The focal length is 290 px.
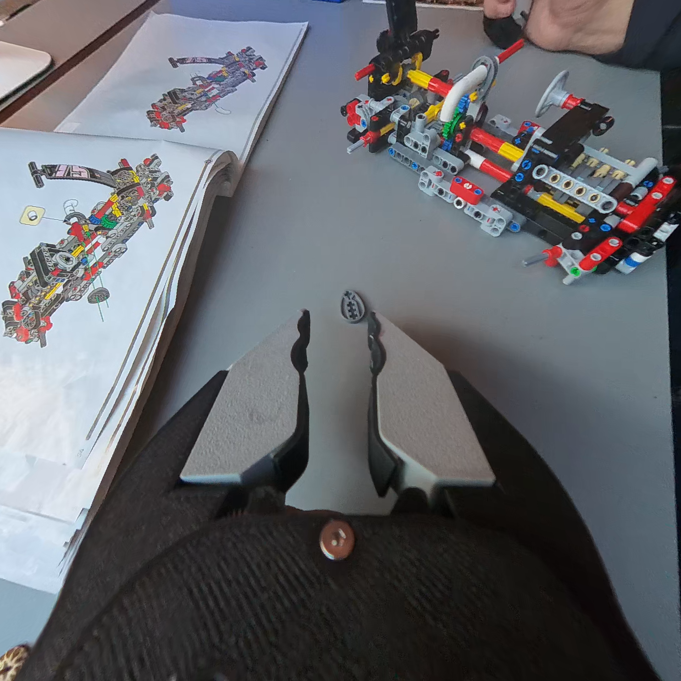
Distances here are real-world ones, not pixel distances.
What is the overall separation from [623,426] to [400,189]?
8.03 inches

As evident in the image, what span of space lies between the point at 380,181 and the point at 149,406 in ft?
0.744

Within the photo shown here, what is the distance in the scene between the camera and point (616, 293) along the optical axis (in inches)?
6.99

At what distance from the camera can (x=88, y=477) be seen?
13.5cm

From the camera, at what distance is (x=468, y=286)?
18.6 centimetres

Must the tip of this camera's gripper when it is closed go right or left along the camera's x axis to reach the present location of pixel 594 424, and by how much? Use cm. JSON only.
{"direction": "right", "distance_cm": 13.3}

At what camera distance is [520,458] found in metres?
0.067

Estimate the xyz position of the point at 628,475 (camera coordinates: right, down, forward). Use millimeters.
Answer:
(140, 66, 139)

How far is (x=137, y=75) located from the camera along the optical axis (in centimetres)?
29.8

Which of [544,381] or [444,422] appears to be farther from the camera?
[544,381]

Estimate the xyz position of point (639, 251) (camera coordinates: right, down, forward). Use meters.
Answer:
(0.169, -0.050, 0.162)

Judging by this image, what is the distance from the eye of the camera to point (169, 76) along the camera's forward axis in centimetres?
29.5

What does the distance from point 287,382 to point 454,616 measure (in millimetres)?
64

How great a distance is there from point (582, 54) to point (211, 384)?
443 mm

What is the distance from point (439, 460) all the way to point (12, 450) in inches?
8.38

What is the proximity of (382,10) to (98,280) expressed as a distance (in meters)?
0.432

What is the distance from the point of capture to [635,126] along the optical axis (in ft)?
0.773

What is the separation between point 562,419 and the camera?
151 millimetres

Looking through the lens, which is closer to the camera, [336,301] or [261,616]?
[261,616]

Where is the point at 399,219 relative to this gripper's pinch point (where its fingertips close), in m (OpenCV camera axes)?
(0.044, -0.074, 0.059)

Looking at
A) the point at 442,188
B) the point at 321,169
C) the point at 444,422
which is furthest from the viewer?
the point at 321,169

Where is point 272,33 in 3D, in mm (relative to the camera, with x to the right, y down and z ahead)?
(-77, -345, 322)

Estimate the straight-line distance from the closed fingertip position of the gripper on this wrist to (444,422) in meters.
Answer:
0.089

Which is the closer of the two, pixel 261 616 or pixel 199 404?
pixel 261 616

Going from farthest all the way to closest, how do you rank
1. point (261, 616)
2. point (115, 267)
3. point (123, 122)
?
point (123, 122)
point (115, 267)
point (261, 616)

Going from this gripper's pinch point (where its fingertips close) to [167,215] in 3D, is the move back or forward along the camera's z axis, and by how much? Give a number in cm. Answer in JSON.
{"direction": "forward", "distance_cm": 3.8}

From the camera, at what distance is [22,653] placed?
12.3cm
